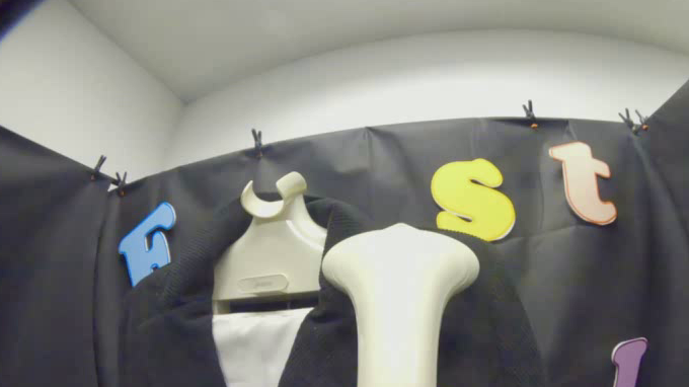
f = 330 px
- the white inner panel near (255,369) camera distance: 20.6cm
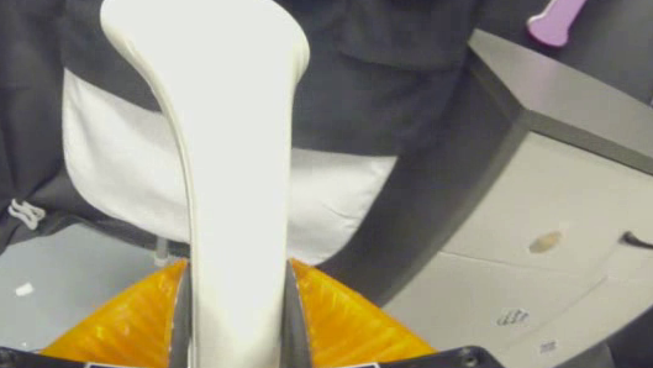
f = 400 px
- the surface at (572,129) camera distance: 26.3cm
